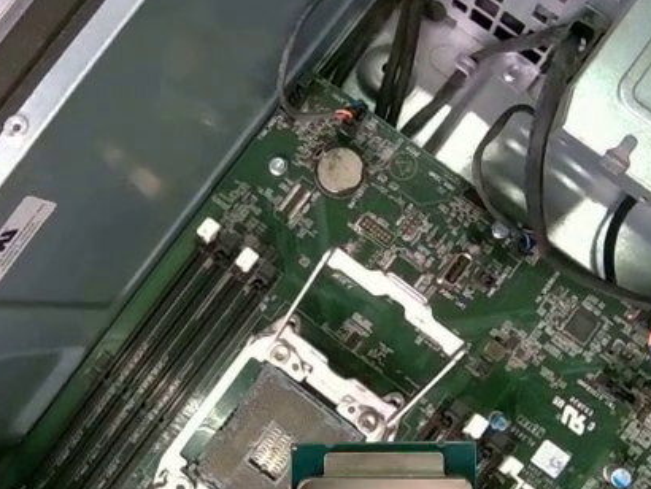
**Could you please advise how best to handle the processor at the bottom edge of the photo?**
Hold it by its edges.

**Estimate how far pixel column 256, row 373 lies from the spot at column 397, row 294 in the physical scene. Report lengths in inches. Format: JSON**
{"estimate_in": 2.7}

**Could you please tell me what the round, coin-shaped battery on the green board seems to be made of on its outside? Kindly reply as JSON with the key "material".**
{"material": "metal"}

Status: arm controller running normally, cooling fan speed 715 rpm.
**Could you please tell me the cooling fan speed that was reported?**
715 rpm

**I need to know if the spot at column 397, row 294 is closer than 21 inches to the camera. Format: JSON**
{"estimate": true}

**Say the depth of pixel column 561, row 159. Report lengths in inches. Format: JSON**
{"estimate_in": 11.3}

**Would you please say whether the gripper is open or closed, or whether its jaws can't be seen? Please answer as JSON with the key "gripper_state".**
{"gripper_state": "jaws not visible"}

